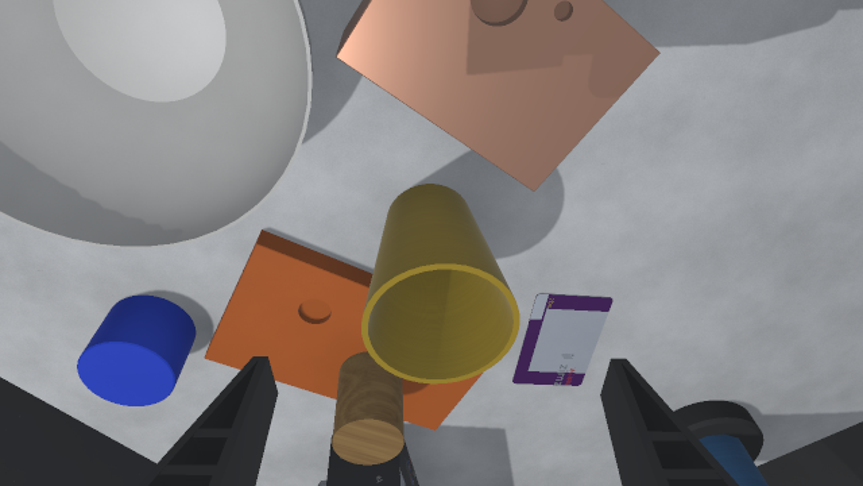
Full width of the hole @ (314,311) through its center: 2.1 centimetres
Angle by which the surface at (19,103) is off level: 46°
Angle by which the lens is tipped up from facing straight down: 33°
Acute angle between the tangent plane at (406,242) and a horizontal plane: 83°
